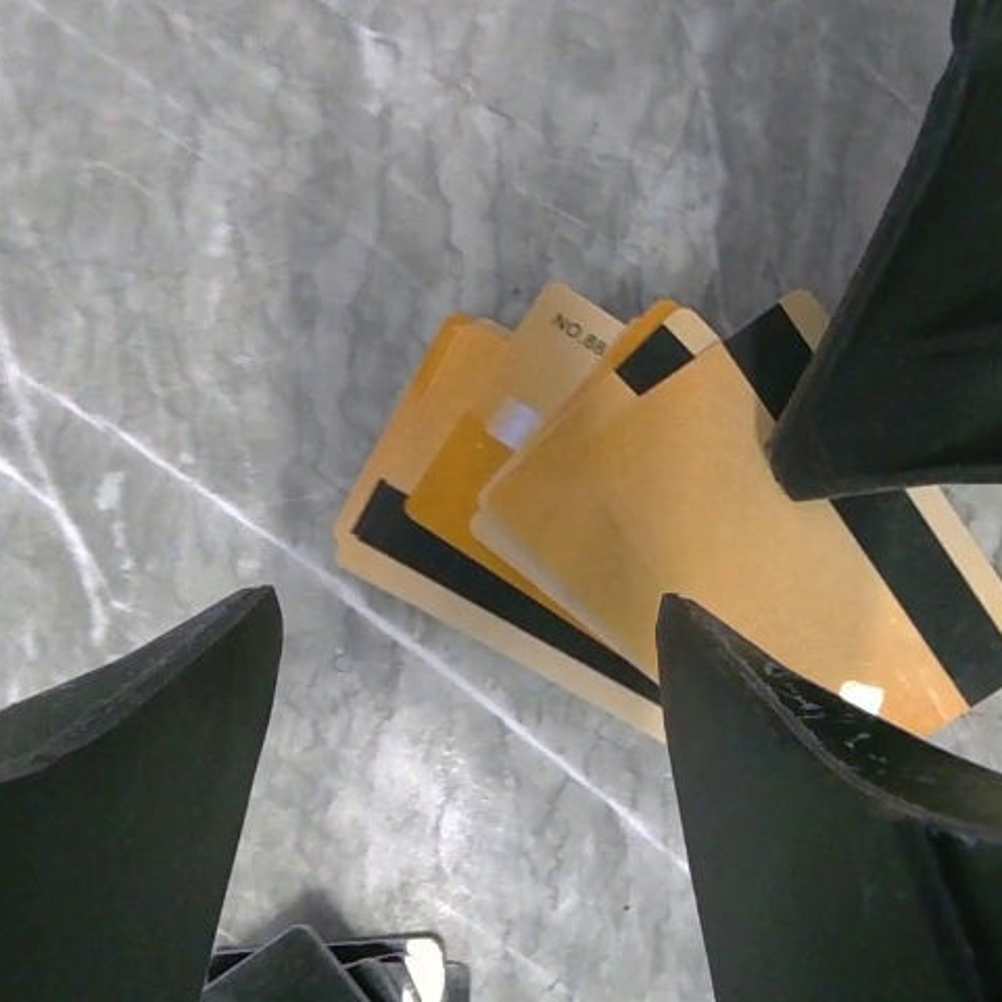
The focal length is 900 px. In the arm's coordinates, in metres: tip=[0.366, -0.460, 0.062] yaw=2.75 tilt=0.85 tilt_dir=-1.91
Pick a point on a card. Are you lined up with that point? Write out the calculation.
Card: at (852, 583)
Going straight down, the gripper lands at: (481, 589)
Error right in the image ≈ 0.070 m
Error up in the image ≈ 0.003 m
Image right, in the arm's axes = (cos(yaw), sin(yaw)) = (cos(2.75), sin(2.75)) = (-0.924, 0.382)
Image up, in the arm's axes = (-sin(yaw), cos(yaw)) = (-0.382, -0.924)
Move = error right · image right + error up · image up = 0.070 · (-0.924, 0.382) + 0.003 · (-0.382, -0.924) = (-0.066, 0.024) m
Goal = tip + move = (0.366, -0.460) + (-0.066, 0.024) = (0.300, -0.436) m
Distance to move = √((-0.066)² + 0.024²) = 0.070 m
Lined up (within 0.02 m)? 0.070 ≥ 0.02, so no
